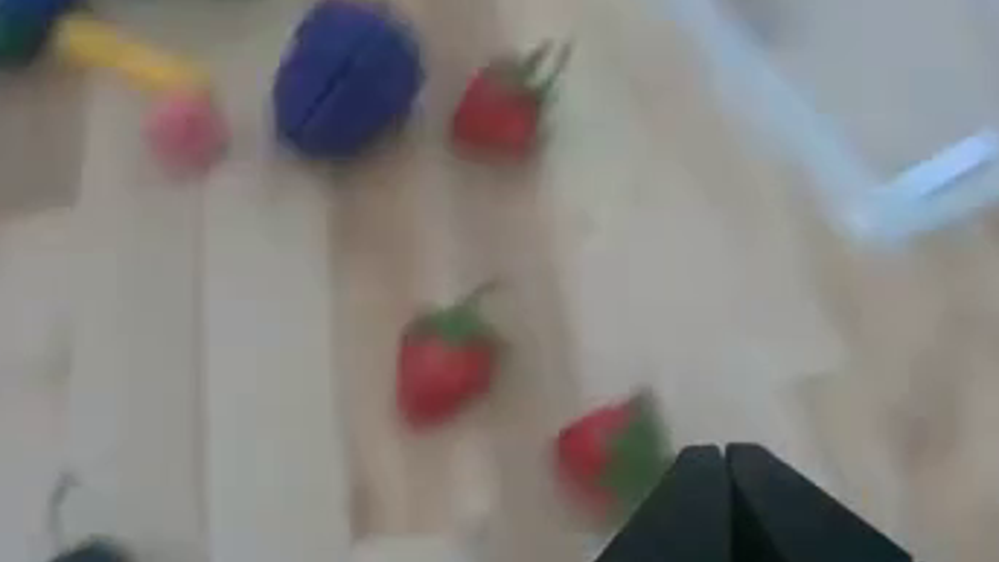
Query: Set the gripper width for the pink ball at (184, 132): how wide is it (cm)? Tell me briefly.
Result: The span of the pink ball at (184, 132) from edge to edge is 2.8 cm.
